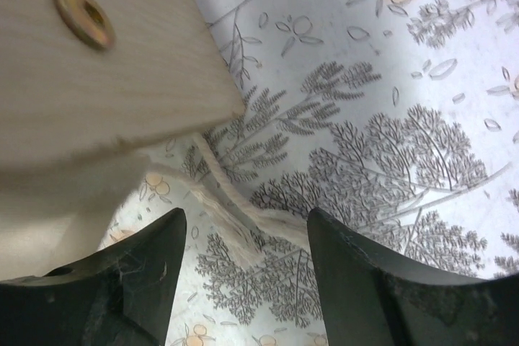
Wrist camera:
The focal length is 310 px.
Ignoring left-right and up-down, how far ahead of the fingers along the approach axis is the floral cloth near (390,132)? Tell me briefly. About 2.4 cm, forward only.
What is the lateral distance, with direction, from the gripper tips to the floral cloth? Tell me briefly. Roughly 6.5 cm right.
